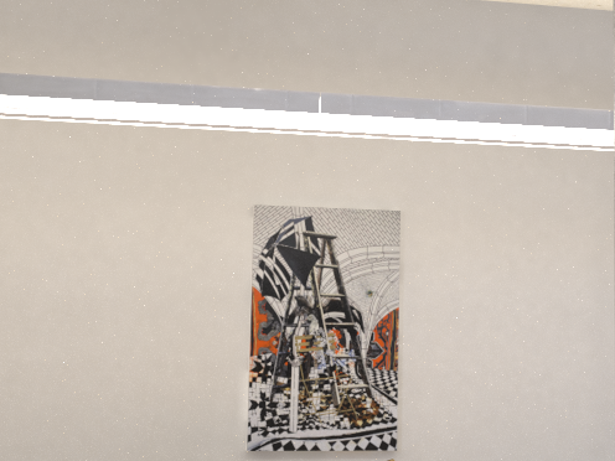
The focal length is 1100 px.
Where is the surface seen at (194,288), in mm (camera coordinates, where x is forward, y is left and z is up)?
(5363, 543, -279)

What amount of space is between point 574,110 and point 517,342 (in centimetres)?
189

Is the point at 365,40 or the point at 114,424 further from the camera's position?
the point at 365,40

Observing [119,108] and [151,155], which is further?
[151,155]

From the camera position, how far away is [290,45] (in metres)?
5.55

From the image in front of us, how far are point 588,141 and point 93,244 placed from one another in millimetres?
2474

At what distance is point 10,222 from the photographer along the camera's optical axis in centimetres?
530

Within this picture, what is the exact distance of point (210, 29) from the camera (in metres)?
5.51

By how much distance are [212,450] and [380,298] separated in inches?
42.9

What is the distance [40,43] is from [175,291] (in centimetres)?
135

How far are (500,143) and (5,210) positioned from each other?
2504 mm

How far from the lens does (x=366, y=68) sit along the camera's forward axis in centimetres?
558

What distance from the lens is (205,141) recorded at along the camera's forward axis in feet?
17.9

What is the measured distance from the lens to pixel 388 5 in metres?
5.63

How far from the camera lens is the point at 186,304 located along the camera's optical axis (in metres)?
5.35

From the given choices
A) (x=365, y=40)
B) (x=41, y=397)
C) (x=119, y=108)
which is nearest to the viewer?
(x=119, y=108)

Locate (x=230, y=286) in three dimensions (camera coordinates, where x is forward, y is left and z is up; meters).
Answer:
(5.39, 0.37, -0.27)

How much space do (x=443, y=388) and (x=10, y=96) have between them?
268 cm

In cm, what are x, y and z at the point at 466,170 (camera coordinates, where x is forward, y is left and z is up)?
(559, -82, 31)

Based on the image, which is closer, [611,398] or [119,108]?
[119,108]

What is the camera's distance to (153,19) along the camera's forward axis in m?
5.48

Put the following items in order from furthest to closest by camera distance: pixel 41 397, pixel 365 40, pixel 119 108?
pixel 365 40
pixel 41 397
pixel 119 108

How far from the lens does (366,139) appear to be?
555 cm
